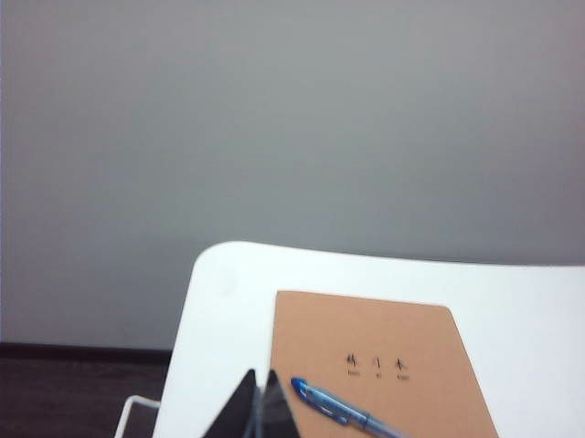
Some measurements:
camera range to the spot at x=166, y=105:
737 millimeters.
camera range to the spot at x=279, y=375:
343 millimeters.
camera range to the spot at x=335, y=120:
761 millimeters.
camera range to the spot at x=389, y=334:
392 millimeters.
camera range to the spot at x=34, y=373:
1125 millimeters.
